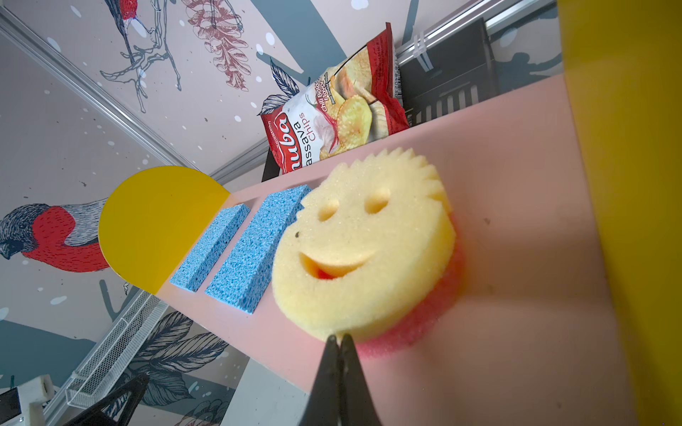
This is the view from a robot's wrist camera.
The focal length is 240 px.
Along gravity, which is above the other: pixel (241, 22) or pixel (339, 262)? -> Pixel (241, 22).
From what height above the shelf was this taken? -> About 11.0cm.
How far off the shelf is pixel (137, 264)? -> About 4.6cm.
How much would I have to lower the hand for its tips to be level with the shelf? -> About 2.9cm.
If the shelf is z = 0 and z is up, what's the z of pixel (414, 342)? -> About 0.0cm.
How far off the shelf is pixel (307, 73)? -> About 5.5cm.
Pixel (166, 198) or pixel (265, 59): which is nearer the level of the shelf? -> Pixel (166, 198).
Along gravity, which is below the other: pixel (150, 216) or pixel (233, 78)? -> Pixel (150, 216).
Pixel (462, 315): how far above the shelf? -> About 0.0cm.
